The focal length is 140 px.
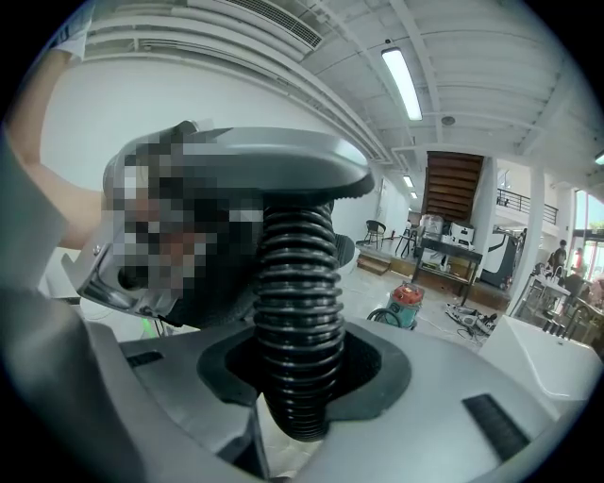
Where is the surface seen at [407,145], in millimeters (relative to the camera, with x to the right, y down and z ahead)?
(2105, -2007, 2202)

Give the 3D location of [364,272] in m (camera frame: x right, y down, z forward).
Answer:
(1.138, 0.538, 2.546)

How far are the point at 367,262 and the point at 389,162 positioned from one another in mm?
2600

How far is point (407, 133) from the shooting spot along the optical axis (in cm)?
204.3

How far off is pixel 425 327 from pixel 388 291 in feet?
2.557

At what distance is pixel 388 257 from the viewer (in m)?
2.845

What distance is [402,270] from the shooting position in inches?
100.03

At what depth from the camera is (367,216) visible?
362.6 cm

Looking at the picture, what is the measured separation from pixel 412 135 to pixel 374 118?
907mm

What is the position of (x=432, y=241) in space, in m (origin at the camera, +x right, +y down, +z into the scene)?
(1.993, -0.026, 1.777)

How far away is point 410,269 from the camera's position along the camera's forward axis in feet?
7.938

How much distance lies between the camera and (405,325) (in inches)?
41.17

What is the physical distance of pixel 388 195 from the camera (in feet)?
14.210

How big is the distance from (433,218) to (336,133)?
293.6 centimetres

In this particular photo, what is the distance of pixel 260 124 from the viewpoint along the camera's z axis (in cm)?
135.7

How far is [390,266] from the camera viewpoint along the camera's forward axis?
273.3 cm

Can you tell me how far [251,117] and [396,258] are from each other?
339.9cm
